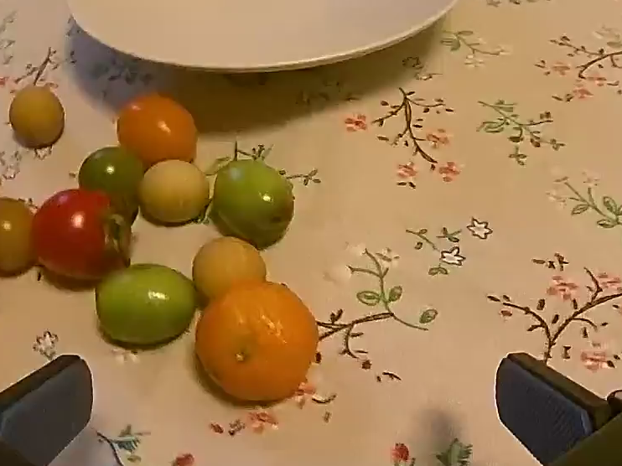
If the robot was trying to centre the green fruit located at (147, 304), did its aim overshoot to the left?
[a] yes
[b] no
Answer: b
To push the orange tomato located at (156, 126) off the nearer of the photo's left and right edges, which side of it do I poke, right or left?
[a] left
[b] right
Answer: b
